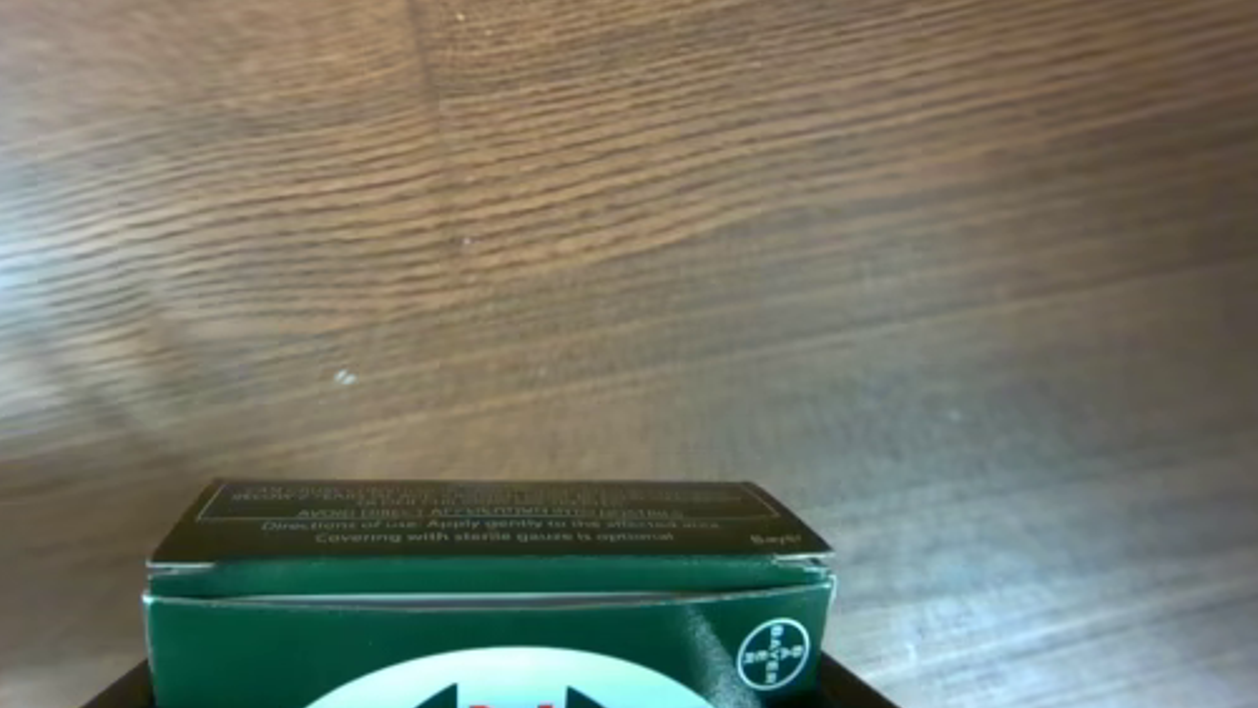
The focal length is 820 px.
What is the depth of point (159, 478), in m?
0.202
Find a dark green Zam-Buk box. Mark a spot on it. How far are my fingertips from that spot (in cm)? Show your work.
Where the fingertips would meet: at (510, 670), depth ≈ 9.5 cm
Dark green Zam-Buk box: at (473, 654), depth ≈ 7.2 cm
Ahead = object depth - fingertip depth = 7.2 - 9.5 = -2.3 cm
Right of the fingertips ≈ -0.3 cm
Down from the fingertips ≈ -1.0 cm
Total distance = √(ahead² + right² + down²) = √((-2.3)² + (-0.3)² + (-1.0)²) = 2.5 cm
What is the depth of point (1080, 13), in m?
0.195
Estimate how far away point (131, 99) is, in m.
0.190
